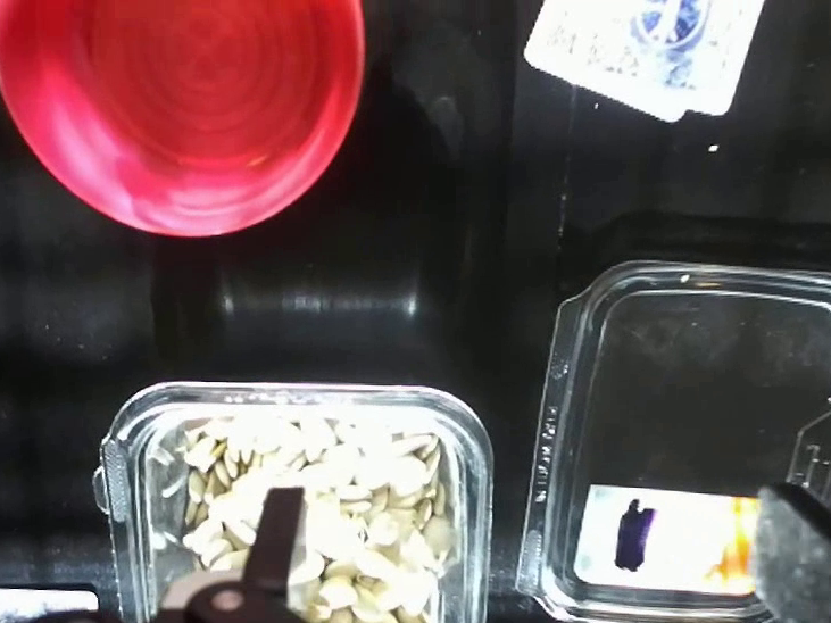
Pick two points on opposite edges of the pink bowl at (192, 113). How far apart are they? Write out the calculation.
True size ≈ 12.1 cm
Opposite edges: (11, 118), (354, 118)
Apparent size = 354 − 11 = 343 px
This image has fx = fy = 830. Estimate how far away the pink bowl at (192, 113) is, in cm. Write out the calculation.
Depth = focal length × true size ÷ apparent size = 830 × 12.1 ÷ 343 = 29.3 cm
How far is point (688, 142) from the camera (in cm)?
32.6
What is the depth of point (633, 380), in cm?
36.2
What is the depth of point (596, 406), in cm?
36.7
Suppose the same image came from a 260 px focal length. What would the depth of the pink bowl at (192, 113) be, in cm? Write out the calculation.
Depth = focal length × true size ÷ apparent size = 260 × 12.1 ÷ 343 = 9.2 cm
